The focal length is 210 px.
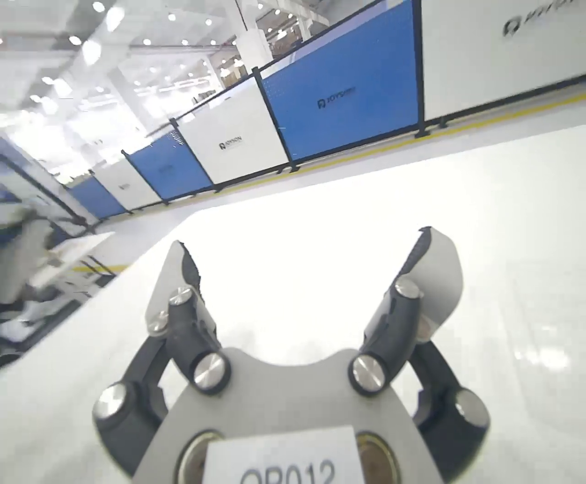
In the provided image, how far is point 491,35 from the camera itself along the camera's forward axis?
1.243 meters

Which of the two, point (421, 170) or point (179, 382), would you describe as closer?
point (179, 382)

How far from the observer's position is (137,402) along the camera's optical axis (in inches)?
2.38

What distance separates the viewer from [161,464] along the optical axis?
4.4 centimetres

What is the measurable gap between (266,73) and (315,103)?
475 millimetres

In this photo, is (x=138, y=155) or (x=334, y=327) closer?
(x=334, y=327)

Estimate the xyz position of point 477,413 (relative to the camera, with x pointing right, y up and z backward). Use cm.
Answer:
(5.1, -5.6, -6.1)

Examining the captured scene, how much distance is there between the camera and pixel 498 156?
35.0cm

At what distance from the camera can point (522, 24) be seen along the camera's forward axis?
3.839ft

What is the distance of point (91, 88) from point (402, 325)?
5.678m

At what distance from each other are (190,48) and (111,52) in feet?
5.023

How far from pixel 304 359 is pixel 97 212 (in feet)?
14.482

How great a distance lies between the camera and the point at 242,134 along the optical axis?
2.089 metres

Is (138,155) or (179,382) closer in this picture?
(179,382)

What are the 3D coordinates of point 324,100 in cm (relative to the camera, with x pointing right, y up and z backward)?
(14.5, 109.4, -175.9)

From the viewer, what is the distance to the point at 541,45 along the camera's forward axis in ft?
4.001

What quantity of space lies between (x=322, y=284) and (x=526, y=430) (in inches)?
7.73

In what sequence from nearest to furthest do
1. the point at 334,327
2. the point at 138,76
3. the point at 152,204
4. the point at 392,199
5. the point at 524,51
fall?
1. the point at 334,327
2. the point at 392,199
3. the point at 524,51
4. the point at 152,204
5. the point at 138,76

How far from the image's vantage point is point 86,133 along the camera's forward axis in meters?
3.549

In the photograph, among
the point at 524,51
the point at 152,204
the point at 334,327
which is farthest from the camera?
the point at 152,204

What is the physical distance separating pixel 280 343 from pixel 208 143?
2476 mm

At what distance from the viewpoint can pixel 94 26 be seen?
3.101 metres

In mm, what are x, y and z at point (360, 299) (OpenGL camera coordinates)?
(62, -85, -238)
